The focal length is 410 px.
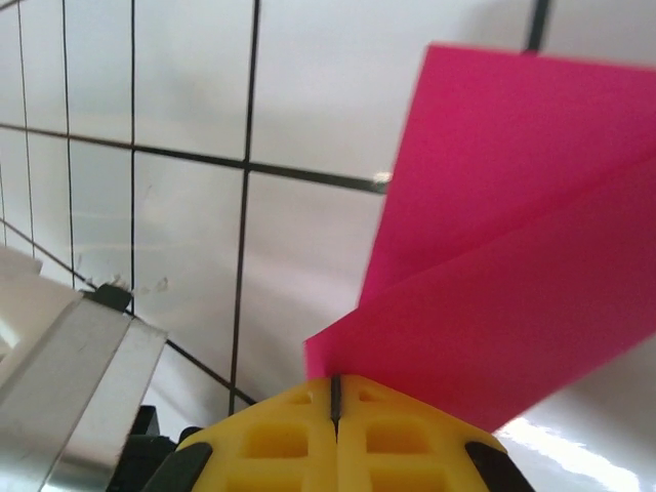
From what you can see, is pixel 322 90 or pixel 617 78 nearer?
pixel 617 78

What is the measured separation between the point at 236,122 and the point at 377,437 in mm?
133

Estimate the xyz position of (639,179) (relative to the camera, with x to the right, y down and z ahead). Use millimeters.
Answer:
(61, -14, 78)

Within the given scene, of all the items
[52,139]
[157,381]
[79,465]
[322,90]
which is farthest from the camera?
[52,139]

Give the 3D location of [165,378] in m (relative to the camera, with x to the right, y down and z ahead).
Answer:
(-0.091, 0.072, 0.227)

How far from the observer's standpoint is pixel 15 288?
0.289ft

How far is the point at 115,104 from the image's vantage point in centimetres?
23.1

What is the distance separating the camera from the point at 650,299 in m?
0.082

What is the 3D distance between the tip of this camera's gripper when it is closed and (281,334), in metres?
0.069

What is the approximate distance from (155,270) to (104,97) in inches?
4.36

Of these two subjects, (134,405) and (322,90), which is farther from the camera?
(322,90)

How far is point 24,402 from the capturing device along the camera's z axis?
0.070m

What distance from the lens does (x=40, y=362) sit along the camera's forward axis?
77 millimetres

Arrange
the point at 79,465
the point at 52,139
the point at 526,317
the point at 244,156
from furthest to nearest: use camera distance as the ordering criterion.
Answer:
the point at 52,139, the point at 244,156, the point at 526,317, the point at 79,465

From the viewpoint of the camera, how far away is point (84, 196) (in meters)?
0.276

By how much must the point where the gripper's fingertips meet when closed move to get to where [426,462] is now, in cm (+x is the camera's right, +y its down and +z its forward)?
(1.2, -0.4, -3.5)

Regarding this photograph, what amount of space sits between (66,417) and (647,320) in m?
0.115

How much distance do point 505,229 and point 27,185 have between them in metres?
0.414

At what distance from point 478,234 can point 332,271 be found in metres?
0.052

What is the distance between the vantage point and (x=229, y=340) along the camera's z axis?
0.598 feet

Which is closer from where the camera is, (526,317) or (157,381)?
(526,317)

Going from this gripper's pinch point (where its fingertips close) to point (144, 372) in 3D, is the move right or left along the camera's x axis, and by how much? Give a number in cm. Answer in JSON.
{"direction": "left", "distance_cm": 4.1}

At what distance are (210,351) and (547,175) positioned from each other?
16.1 centimetres

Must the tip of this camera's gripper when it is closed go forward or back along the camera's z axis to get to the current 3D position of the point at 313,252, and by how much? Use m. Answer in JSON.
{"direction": "forward", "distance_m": 0.050}

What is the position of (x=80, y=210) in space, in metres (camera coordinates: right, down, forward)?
(-0.175, -0.028, 0.284)

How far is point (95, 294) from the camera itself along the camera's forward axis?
0.097 m

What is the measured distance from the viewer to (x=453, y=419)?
2.74 inches
